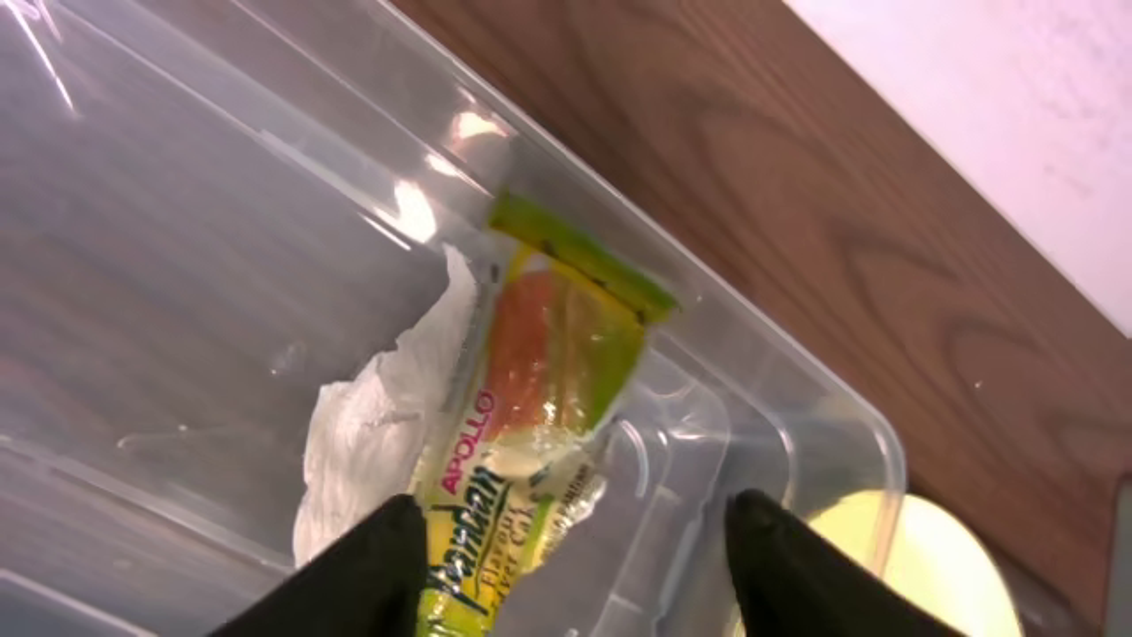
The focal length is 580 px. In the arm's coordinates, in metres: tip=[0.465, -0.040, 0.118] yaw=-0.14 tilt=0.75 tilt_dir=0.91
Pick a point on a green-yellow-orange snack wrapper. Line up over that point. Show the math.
Green-yellow-orange snack wrapper: at (508, 489)
Spot straight below the gripper: (452, 479)
Error right in the image ≈ 0.016 m
Error up in the image ≈ -0.003 m
Image right, in the arm's axes = (cos(yaw), sin(yaw)) = (cos(-0.14), sin(-0.14)) = (0.990, -0.140)
Image up, in the arm's axes = (-sin(yaw), cos(yaw)) = (0.140, 0.990)
Move = error right · image right + error up · image up = 0.016 · (0.990, -0.140) + (-0.003) · (0.140, 0.990) = (0.015, -0.005) m
Target = tip + move = (0.465, -0.040) + (0.015, -0.005) = (0.480, -0.045) m
Distance to move = √(0.015² + (-0.005)²) = 0.016 m
Lined up before moving (within 0.02 m)? 0.016 < 0.02, so yes
